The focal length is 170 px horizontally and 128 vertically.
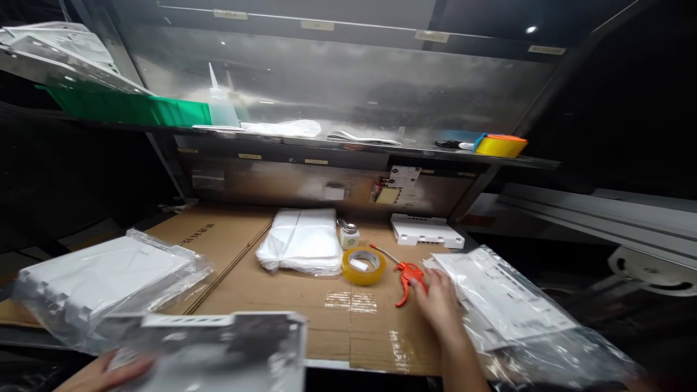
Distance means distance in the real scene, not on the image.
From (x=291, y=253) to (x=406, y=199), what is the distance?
1.569 ft

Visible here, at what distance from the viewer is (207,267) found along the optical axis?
385 mm

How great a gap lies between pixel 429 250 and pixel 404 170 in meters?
0.37

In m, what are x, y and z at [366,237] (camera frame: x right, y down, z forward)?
(0.072, 0.186, 0.600)

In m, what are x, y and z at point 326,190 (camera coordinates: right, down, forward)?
(-0.070, -0.032, 0.626)

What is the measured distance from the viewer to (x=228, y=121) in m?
0.48

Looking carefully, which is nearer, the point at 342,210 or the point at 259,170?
the point at 342,210

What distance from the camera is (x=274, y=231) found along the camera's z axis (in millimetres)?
523

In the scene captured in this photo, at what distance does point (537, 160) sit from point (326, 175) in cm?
78.1

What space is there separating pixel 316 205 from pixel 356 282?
415 mm

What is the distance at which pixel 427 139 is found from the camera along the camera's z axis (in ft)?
1.76

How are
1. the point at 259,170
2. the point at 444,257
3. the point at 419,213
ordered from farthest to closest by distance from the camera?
the point at 259,170 → the point at 419,213 → the point at 444,257

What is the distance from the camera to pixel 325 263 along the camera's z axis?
44.7cm

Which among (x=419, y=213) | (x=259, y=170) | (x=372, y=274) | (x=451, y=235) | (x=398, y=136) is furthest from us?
(x=259, y=170)

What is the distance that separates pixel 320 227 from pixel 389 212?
31.6cm

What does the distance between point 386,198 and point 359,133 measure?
1.056ft

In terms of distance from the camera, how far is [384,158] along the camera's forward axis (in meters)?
0.66

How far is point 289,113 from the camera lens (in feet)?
1.61

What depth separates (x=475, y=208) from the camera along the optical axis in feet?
2.63

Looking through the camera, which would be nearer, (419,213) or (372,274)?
(372,274)

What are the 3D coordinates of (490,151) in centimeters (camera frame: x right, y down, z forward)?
(36.5, -15.2, 43.0)

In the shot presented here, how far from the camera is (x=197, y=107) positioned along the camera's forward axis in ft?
1.43
